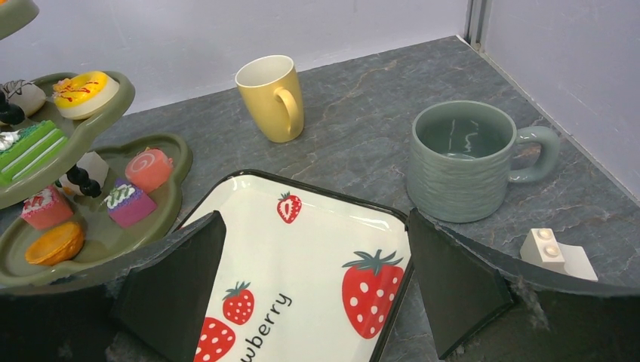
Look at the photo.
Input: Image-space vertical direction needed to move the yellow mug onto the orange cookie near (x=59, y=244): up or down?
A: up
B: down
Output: B: down
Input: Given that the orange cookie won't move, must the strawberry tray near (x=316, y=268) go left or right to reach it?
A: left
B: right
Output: A: left
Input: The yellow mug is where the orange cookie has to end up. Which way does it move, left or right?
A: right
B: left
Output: A: right
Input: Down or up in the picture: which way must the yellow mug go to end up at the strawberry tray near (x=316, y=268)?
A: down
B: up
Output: A: down
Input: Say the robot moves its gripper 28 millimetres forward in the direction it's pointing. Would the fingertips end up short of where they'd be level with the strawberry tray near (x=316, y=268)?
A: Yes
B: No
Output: A: Yes
